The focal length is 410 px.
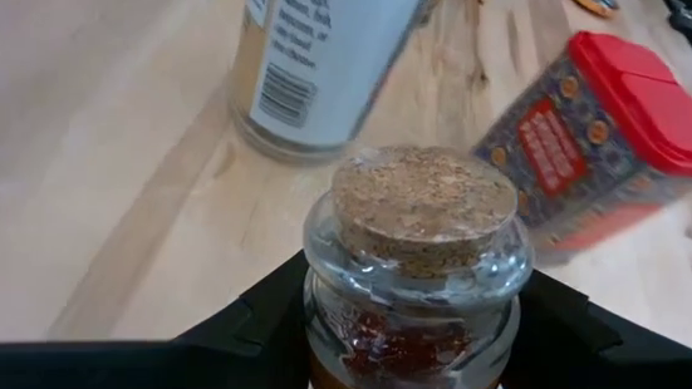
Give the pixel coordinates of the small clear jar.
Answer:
(413,280)

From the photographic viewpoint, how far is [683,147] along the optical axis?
0.413ft

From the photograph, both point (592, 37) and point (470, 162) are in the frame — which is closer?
point (470, 162)

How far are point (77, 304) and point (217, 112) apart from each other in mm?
102

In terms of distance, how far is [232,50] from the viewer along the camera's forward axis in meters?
0.22

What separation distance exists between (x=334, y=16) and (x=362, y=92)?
34 millimetres

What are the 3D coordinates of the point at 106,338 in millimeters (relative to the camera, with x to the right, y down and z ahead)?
(-74, 45, 125)

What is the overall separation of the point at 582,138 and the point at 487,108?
0.10 meters

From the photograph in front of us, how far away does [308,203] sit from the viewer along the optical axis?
7.21 inches

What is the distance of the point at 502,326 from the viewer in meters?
0.07

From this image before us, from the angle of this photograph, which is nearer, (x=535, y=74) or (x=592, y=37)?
(x=592, y=37)

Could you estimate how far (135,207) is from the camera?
0.501 ft

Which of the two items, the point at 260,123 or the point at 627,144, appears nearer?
the point at 627,144

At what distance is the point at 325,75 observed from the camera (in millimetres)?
138

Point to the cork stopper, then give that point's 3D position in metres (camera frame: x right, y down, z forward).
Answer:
[423,207], at (0.013, 0.002, 0.066)

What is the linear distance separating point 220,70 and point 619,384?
209mm

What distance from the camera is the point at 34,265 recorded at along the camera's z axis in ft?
0.43

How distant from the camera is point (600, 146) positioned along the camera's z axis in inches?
5.68

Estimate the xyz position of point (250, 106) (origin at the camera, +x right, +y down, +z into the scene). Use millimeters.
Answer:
(-38, -35, 161)
